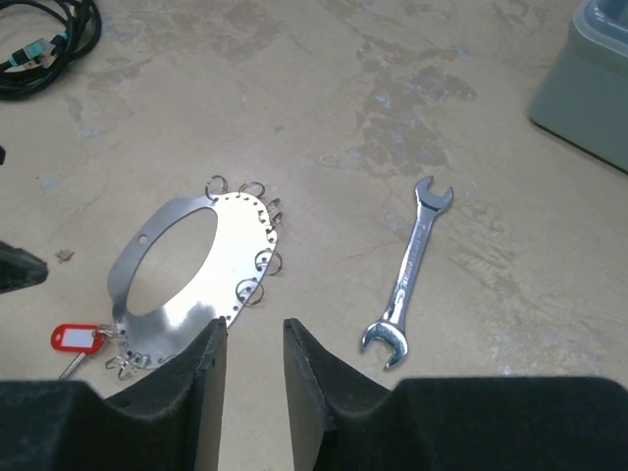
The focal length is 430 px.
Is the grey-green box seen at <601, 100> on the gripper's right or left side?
Measured against the claw, the grey-green box seen at <601, 100> lies right.
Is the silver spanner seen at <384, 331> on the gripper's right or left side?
Measured against the claw, the silver spanner seen at <384, 331> lies right.
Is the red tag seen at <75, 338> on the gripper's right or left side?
Measured against the claw, the red tag seen at <75, 338> lies left.
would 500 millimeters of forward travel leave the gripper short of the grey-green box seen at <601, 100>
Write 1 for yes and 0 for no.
0
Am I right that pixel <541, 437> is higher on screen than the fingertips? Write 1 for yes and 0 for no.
0.
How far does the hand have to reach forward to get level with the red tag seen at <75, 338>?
For the fingertips to be even with the red tag seen at <75, 338>, the arm must advance 9.8 centimeters.
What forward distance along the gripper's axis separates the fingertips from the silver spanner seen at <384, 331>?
To be level with the silver spanner seen at <384, 331>, the gripper must still advance 9.3 centimeters.
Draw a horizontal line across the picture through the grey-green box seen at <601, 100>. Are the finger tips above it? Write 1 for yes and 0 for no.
0.
